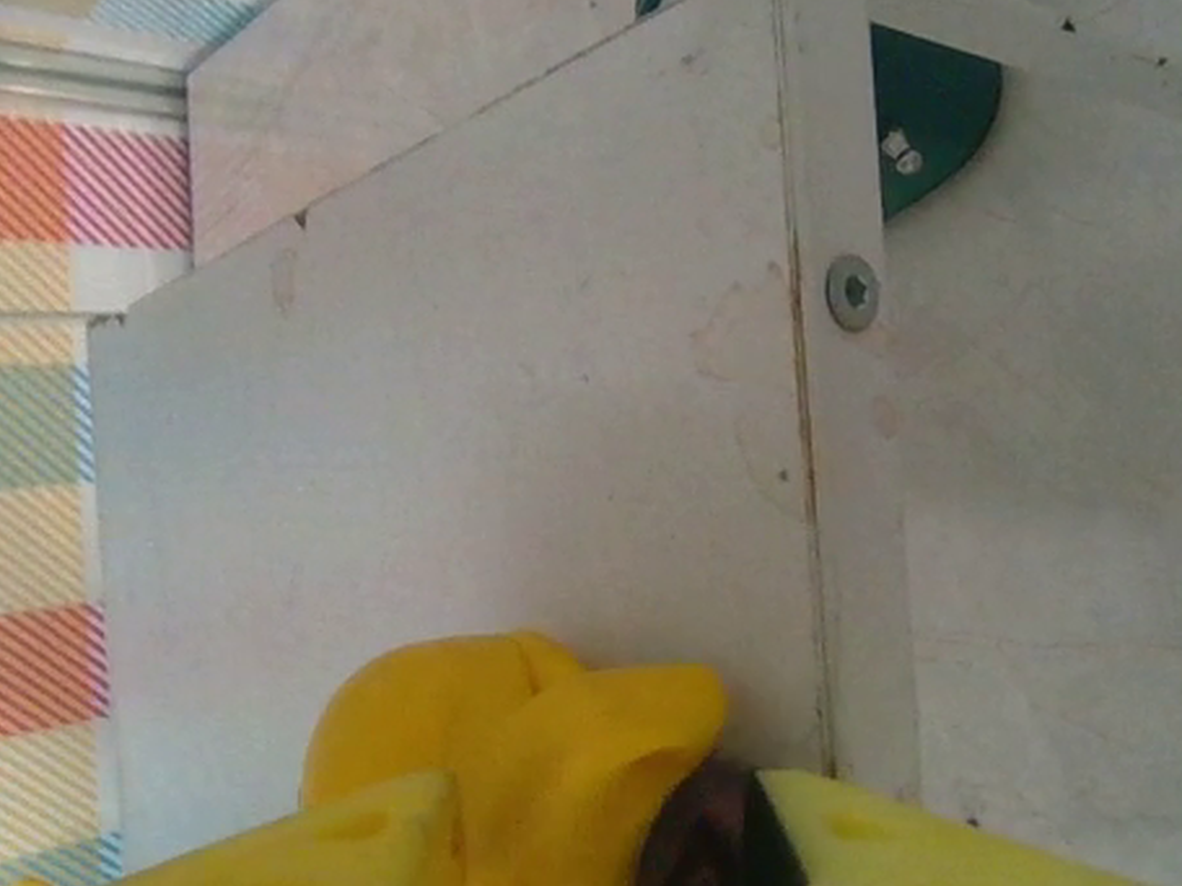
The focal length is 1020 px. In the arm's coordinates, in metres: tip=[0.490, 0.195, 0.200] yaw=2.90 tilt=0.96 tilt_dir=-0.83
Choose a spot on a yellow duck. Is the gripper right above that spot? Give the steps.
Yellow duck: at (509, 708)
Spot straight below the gripper: (603, 822)
Offset right in the image ≈ -0.017 m
Offset up in the image ≈ 0.006 m
Image right, in the arm's axes = (cos(yaw), sin(yaw)) = (cos(2.90), sin(2.90)) = (-0.971, 0.239)
Image up, in the arm's axes = (-sin(yaw), cos(yaw)) = (-0.239, -0.971)
Move = offset right · image right + offset up · image up = -0.017 · (-0.971, 0.239) + 0.006 · (-0.239, -0.971) = (0.015, -0.010) m
Target = tip + move = (0.490, 0.195) + (0.015, -0.010) = (0.505, 0.185) m
Length of the move = √(0.015² + (-0.010)²) = 0.018 m
Lined up (within 0.02 m)? 0.018 < 0.02, so yes
